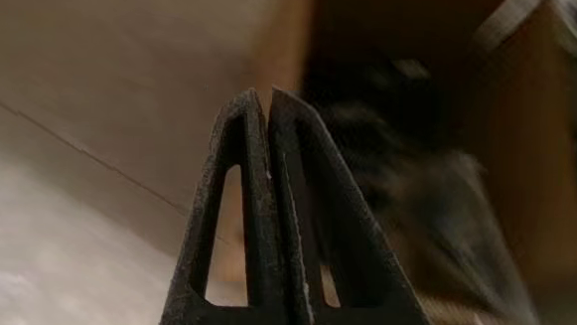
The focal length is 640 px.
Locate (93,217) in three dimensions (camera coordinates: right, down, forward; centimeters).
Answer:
(-33.8, 9.5, 108.2)

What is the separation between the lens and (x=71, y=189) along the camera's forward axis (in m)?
1.088

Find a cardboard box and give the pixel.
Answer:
[437, 101]

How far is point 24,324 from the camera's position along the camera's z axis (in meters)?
0.972

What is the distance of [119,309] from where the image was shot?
40.77 inches

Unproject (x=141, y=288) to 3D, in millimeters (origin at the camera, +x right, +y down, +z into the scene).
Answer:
(-248, 212, 1063)

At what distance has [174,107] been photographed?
123.8 centimetres

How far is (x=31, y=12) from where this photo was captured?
121.4 centimetres

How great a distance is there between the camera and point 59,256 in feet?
3.385

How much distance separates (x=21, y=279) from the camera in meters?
0.996

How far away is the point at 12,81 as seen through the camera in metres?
1.135
